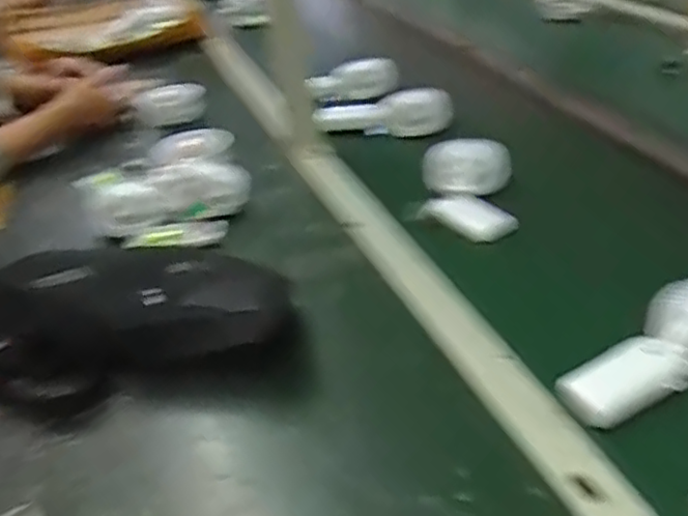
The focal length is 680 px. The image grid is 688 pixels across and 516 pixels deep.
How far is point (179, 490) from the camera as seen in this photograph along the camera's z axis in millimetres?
497

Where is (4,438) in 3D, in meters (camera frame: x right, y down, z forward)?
(-0.269, 0.144, 0.562)

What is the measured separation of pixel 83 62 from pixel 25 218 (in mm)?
428

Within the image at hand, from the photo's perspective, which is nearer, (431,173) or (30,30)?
(431,173)

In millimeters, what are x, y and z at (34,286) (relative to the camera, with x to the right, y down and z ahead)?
(-273, 25, 624)

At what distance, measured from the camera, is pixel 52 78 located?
1.166 metres

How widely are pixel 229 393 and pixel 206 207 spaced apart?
0.989 ft

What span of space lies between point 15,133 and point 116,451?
67.4 cm

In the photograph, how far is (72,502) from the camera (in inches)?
20.03

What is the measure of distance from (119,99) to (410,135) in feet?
1.632

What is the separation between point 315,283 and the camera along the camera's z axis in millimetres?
684

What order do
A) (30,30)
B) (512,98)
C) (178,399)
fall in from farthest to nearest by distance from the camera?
(30,30), (512,98), (178,399)

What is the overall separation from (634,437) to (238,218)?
0.509 meters

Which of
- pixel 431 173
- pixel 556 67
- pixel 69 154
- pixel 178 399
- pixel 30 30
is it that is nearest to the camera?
pixel 178 399

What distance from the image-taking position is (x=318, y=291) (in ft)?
2.201

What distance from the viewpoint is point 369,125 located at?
1.044 m

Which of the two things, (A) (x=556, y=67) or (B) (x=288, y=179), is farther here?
(A) (x=556, y=67)

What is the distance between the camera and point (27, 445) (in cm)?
55.7

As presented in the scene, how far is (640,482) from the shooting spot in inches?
19.35

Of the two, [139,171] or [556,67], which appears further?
[556,67]

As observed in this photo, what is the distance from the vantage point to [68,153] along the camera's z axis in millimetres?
1111

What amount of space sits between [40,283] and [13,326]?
2.72 inches

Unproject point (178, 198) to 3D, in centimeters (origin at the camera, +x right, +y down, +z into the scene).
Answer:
(-19.8, -7.2, 83.7)
